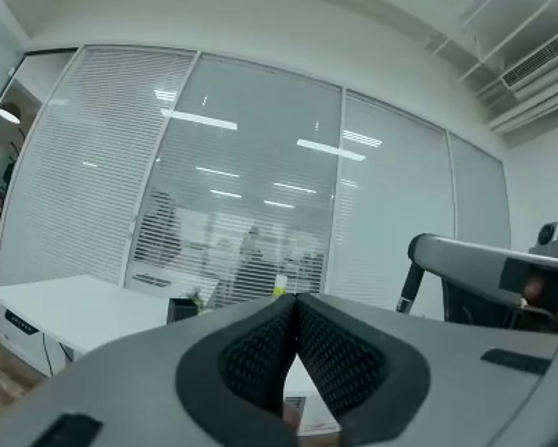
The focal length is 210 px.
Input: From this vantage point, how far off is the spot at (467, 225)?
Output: Approx. 1403 mm.
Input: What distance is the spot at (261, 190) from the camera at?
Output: Approx. 1137 mm.
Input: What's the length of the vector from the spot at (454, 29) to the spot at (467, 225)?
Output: Approx. 1900 mm.
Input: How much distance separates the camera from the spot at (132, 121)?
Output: Approx. 1025 mm.
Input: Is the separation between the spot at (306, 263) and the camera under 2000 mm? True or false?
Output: True.
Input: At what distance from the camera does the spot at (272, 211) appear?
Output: Approx. 1137 mm.
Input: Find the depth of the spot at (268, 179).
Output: Approx. 1148 mm.
